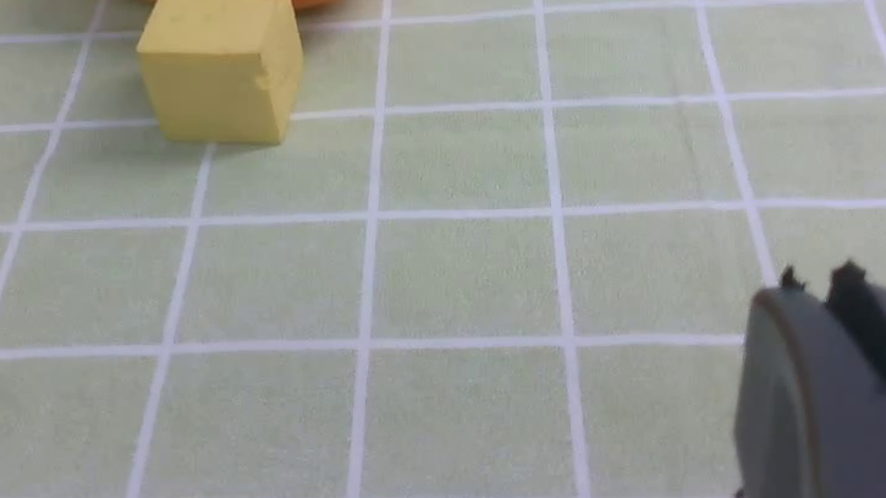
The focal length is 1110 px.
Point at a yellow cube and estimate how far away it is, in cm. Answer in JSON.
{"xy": [221, 61], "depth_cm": 29.6}
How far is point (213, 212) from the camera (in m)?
0.301
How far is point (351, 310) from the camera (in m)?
0.272
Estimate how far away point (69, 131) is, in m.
0.331
